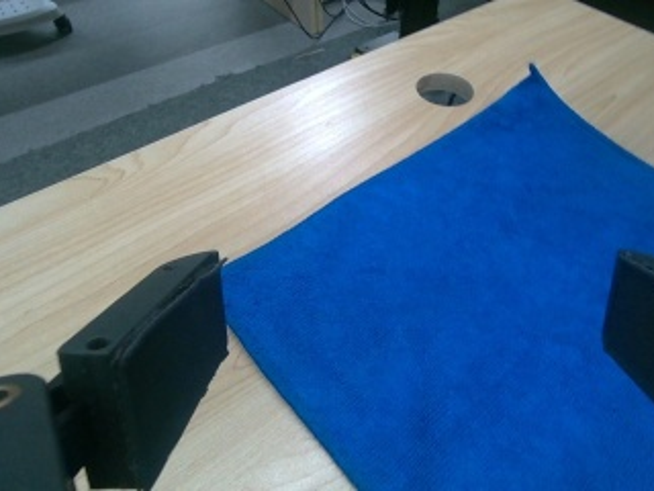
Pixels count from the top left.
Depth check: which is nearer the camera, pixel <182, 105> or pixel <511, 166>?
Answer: Pixel <511, 166>
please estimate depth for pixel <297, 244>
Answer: 0.270 m
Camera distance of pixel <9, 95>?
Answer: 1.376 m
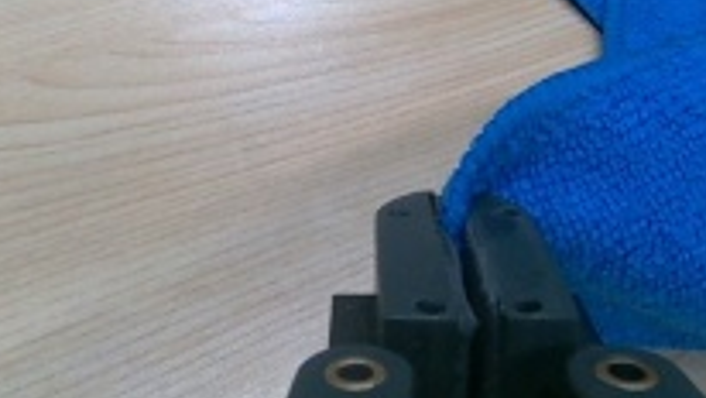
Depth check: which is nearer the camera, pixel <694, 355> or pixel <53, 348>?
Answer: Pixel <53, 348>
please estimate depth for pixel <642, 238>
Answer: 0.123 m
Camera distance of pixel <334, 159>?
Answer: 0.175 m
